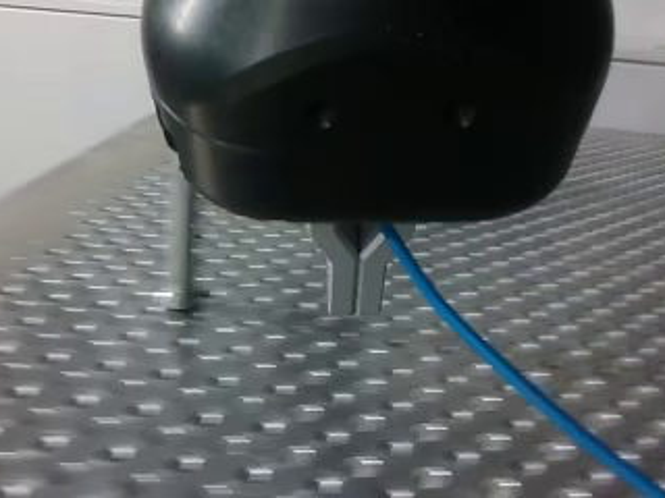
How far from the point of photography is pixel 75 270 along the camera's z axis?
27.7cm

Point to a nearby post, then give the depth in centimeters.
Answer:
(185,250), 24.7 centimeters

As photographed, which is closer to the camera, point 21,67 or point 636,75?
point 636,75

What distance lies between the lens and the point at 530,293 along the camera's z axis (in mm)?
302

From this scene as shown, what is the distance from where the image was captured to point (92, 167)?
412 mm

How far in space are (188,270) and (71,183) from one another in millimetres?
170

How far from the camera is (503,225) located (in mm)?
385

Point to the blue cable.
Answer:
(487, 345)

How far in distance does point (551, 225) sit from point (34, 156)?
1.122 metres

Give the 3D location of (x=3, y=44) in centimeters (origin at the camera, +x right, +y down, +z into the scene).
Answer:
(-60.1, -37.3, 114.7)

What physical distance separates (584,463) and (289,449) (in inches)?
3.57

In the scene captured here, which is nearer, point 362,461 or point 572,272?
point 362,461

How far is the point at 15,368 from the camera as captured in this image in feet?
0.690

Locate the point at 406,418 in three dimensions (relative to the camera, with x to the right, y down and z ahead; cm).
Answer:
(2.4, 5.6, 20.7)

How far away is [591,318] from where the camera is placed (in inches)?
11.20

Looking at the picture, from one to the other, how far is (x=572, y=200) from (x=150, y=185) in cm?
28.2

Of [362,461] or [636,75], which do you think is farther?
[636,75]

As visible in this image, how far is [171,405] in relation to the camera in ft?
0.655

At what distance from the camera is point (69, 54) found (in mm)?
1146
